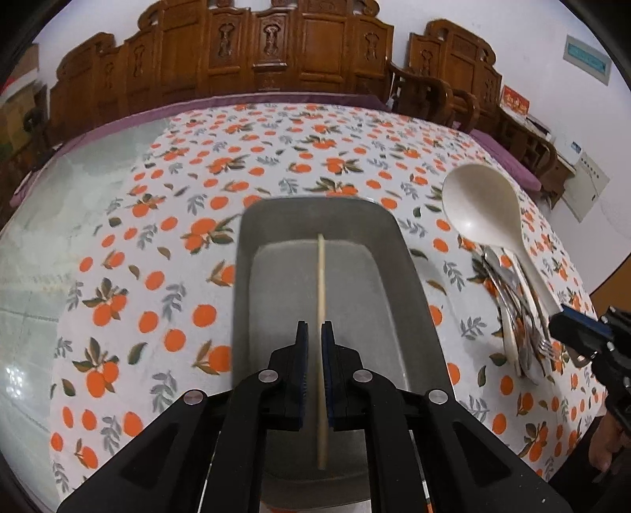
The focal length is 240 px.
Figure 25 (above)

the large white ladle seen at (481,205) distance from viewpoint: 13.1cm
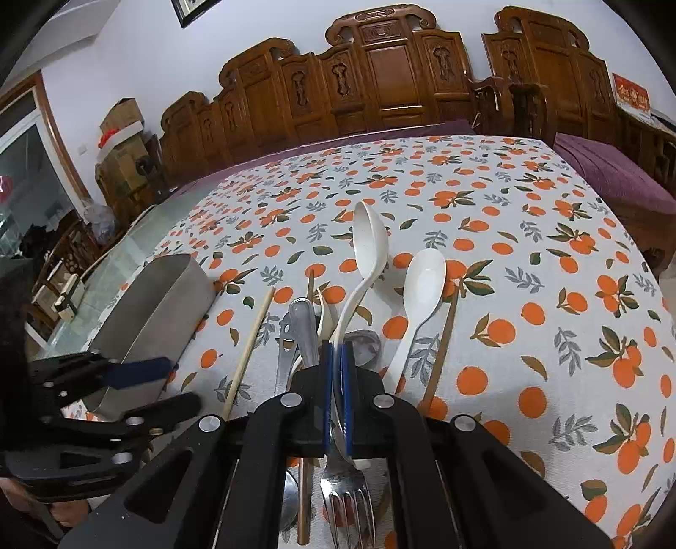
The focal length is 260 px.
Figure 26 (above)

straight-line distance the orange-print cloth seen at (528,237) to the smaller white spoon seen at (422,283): 13.7cm
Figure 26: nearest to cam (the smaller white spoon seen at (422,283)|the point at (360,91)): the smaller white spoon seen at (422,283)
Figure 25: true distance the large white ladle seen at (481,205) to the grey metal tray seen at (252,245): 17.8cm
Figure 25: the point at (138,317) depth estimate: 16.9cm
